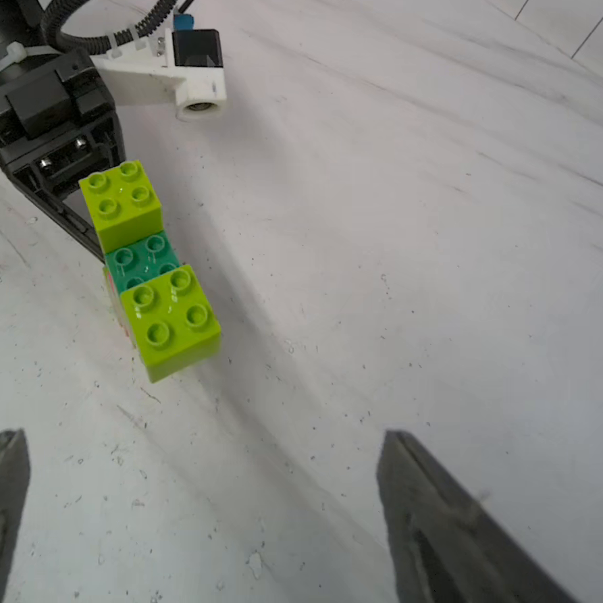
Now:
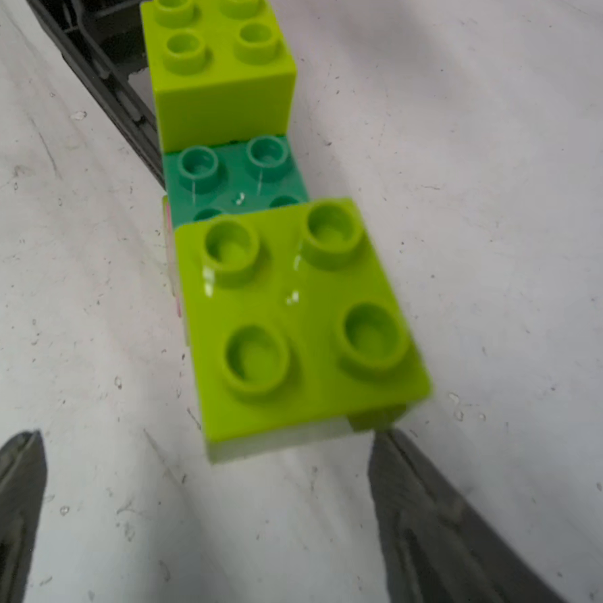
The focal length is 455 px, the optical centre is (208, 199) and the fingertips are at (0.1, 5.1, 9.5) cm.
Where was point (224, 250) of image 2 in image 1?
[141, 298]
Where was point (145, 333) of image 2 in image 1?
[106, 351]
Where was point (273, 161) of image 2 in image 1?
[158, 247]
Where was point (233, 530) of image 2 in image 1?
[177, 443]
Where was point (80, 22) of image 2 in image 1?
[42, 185]
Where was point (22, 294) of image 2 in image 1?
[23, 348]
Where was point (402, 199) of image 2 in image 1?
[250, 231]
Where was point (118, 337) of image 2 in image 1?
[91, 357]
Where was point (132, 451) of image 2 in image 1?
[112, 419]
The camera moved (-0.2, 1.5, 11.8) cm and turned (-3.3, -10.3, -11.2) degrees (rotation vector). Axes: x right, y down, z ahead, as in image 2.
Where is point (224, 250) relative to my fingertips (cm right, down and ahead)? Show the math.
Match in image 1: (141, 298)
Lens distortion: small, but non-square pixels can throw off triangulation
Depth by eye ≈ 7.5 cm
Right of the camera = (x - centre x) × depth / focal length = (224 - 208) × 7.5 / 455 = 0.3 cm
Down from the camera = (y - centre y) × depth / focal length = (250 - 199) × 7.5 / 455 = 0.8 cm
From the fingertips = (right, down, depth) - fingertips = (0.3, 0.8, 7.5) - (0.1, 5.1, 9.5) = (0.2, -4.3, -2.0) cm
Between the fingers? no
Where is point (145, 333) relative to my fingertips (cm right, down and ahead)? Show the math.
Match in image 1: (106, 351)
Lens distortion: small, but non-square pixels can throw off triangulation
Depth by eye ≈ 16.6 cm
Right of the camera ≈ -2.3 cm
Down from the camera ≈ 4.5 cm
From the fingertips = (right, down, depth) - fingertips = (-2.3, 4.5, 16.6) - (0.1, 5.1, 9.5) = (-2.4, -0.6, 7.1) cm
Between the fingers? no
